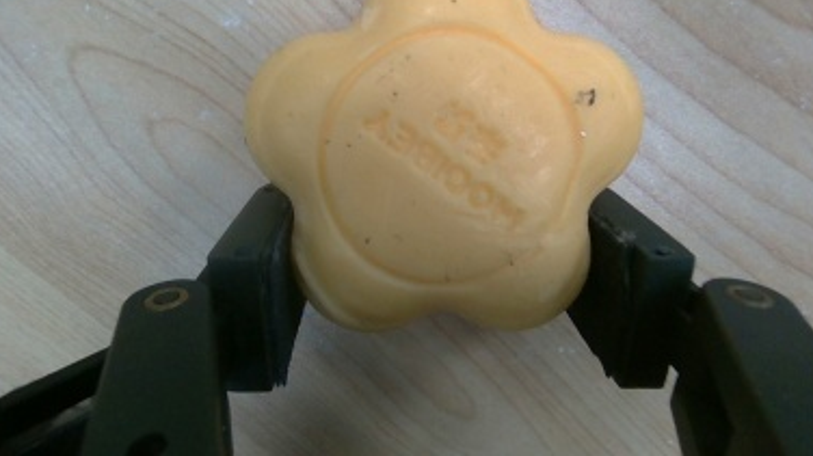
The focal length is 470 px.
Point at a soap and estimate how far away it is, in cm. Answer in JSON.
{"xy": [444, 119], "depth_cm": 6.5}
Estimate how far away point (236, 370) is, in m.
0.072
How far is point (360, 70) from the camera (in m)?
0.067
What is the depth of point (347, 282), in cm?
7.2
